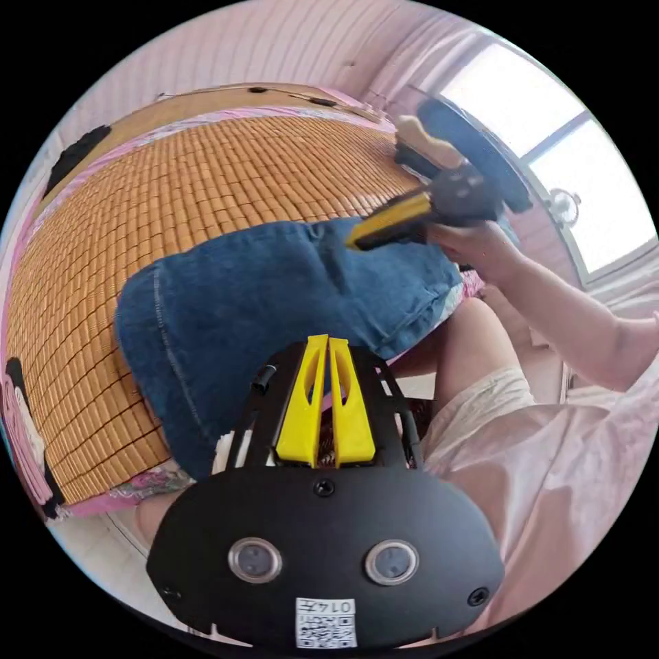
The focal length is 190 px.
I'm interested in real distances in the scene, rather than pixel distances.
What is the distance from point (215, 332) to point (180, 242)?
0.160 metres

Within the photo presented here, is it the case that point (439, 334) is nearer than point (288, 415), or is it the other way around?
point (288, 415)

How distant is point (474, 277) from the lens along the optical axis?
0.434 m

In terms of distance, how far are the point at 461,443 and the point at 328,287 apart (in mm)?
287

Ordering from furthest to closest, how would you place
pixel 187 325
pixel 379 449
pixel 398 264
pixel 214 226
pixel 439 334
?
pixel 439 334
pixel 398 264
pixel 214 226
pixel 187 325
pixel 379 449

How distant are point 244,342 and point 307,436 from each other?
16.1cm

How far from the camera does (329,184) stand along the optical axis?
327mm

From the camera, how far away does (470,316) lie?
35.8 cm

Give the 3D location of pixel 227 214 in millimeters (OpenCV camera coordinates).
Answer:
(-164, -192, 243)

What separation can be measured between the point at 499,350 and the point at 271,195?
1.631ft

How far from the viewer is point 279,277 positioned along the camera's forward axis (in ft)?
0.761

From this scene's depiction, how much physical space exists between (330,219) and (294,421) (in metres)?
0.328

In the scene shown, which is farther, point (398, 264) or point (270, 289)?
point (398, 264)

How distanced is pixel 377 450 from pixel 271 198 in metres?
0.373

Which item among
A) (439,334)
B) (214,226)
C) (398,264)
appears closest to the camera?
(214,226)

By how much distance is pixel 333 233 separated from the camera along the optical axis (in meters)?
0.277

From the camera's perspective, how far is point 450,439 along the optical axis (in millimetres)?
223

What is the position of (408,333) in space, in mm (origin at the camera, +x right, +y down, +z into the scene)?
(123, -4, 294)

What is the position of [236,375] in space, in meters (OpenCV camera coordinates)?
(-0.100, 0.041, 0.188)

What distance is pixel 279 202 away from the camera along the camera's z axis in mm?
280

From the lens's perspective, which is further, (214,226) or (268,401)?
(214,226)

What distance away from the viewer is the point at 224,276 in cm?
20.2

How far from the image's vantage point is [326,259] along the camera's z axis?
0.871 feet
